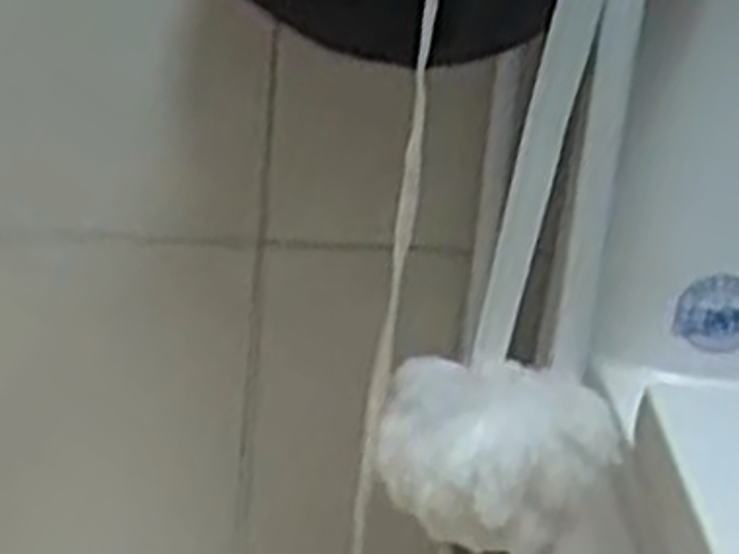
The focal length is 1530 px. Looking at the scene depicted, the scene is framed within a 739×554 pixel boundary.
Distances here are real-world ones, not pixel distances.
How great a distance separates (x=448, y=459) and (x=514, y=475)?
1.29 inches

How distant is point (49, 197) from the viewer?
106.0 centimetres

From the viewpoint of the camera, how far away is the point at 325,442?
120.2 cm

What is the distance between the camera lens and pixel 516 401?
0.73m

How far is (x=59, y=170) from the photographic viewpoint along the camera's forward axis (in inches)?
40.98

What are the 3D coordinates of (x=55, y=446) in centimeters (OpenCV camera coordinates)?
(-25.4, 13.7, 122.4)

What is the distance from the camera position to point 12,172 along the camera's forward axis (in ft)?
3.45

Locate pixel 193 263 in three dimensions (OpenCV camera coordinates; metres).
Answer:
(-0.124, -0.010, 1.076)

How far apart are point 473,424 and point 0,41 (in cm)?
44.5

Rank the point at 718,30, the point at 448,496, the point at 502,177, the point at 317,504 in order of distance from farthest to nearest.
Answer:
1. the point at 317,504
2. the point at 502,177
3. the point at 718,30
4. the point at 448,496

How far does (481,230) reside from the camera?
1.02 metres

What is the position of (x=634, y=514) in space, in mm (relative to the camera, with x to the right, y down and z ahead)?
(134, 120, 778)

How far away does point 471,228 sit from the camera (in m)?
1.02

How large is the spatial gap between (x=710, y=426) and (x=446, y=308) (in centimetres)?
34.3

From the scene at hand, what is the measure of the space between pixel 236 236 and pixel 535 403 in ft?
1.24

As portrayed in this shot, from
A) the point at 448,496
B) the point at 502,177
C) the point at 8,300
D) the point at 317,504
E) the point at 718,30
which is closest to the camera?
the point at 448,496

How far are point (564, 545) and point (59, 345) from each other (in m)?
0.51

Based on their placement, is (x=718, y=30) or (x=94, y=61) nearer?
(x=718, y=30)

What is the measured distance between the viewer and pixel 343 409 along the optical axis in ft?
3.84

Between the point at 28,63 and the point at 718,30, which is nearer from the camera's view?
the point at 718,30

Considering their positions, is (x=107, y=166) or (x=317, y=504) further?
(x=317, y=504)

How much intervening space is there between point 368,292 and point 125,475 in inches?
12.16

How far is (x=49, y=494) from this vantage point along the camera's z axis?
4.108ft
